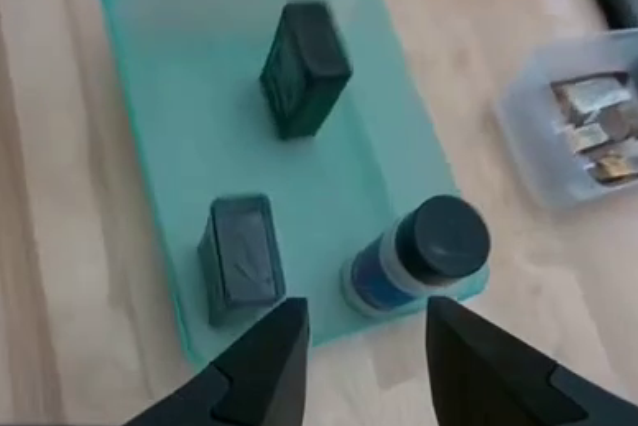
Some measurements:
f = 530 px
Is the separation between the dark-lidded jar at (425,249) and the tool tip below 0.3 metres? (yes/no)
yes
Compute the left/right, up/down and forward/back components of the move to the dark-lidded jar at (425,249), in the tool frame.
right by 0.043 metres, then down by 0.048 metres, then forward by 0.147 metres
